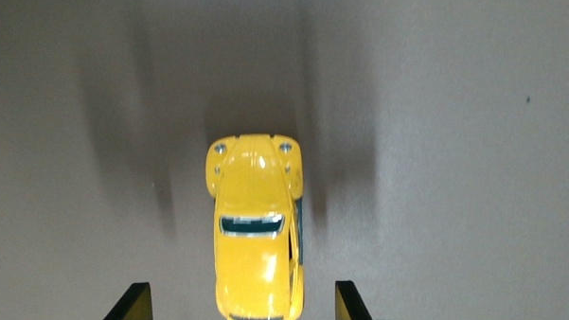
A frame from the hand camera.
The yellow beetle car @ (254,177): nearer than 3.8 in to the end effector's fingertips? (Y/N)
Y
